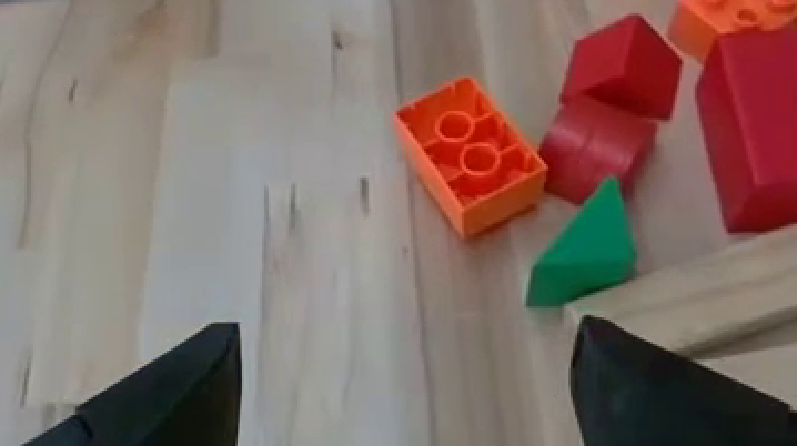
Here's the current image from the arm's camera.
how far till the fingertips are even with the orange brick at (467, 154)
(in cm)
Answer:
13.8
fingertips to the green wedge at (582, 249) under 5cm?
Answer:
no
Find the left/right offset of the orange brick at (467, 154) relative to the tips of the gripper. (in cm) Positive means right.
Answer:
+3.3
